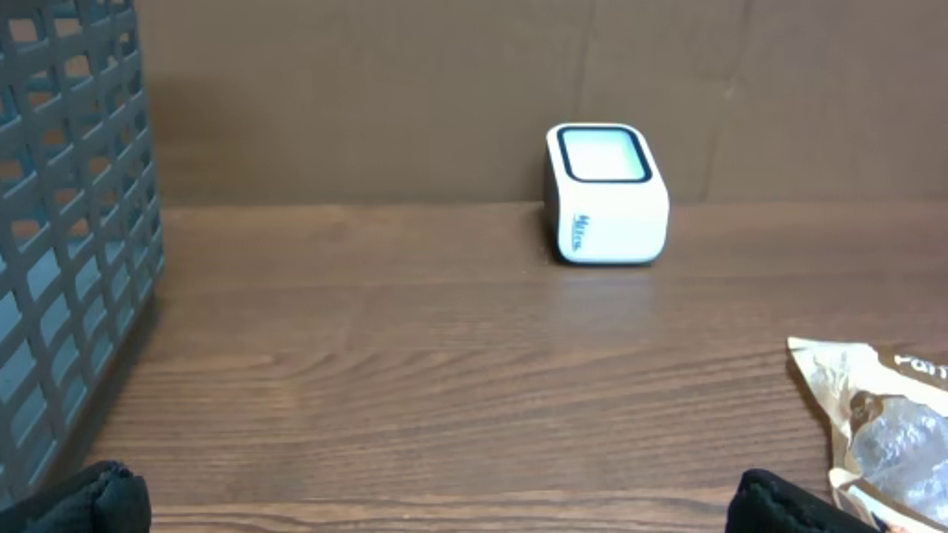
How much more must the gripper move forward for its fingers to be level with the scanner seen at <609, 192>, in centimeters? 39.6 centimeters.
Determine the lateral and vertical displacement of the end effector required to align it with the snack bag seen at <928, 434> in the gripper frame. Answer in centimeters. Move the gripper 23.5 centimeters right and 11.3 centimeters down.
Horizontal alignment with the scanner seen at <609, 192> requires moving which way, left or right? Right, judging by the image.
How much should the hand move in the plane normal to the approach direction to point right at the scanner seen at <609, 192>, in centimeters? To center the scanner seen at <609, 192> on the tool axis, the gripper moves 14.3 centimeters right and 7.3 centimeters down.
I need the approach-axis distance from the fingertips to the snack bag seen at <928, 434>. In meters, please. Approximately 0.150 meters.
